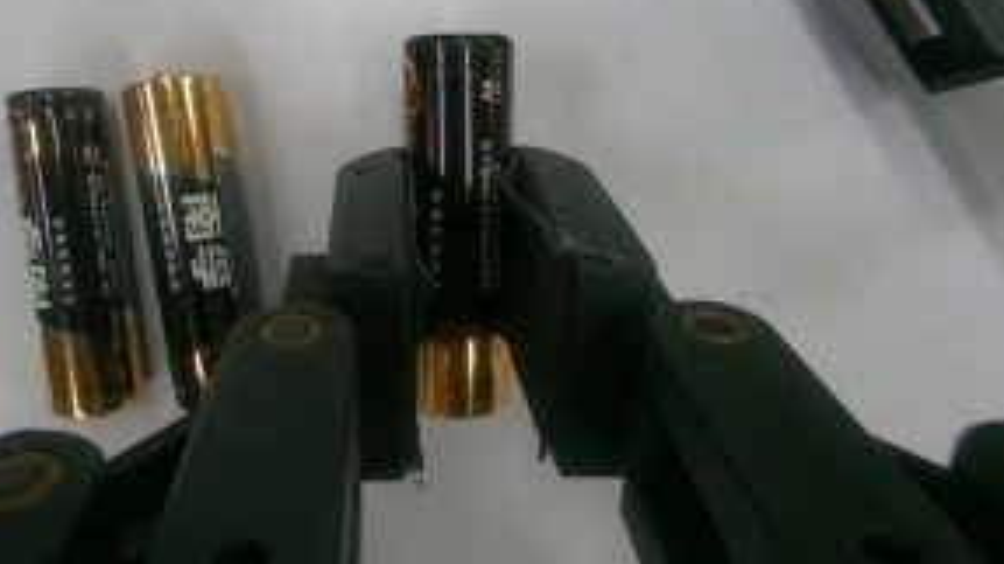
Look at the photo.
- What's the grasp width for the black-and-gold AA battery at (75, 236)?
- 1.4 centimeters.
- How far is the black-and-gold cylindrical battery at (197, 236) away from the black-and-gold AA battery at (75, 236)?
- 1.9 centimeters.
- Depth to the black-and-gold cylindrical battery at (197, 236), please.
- 10.9 centimeters.
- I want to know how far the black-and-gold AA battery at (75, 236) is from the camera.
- 11.1 centimeters.
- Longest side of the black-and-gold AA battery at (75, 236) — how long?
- 4.9 centimeters.
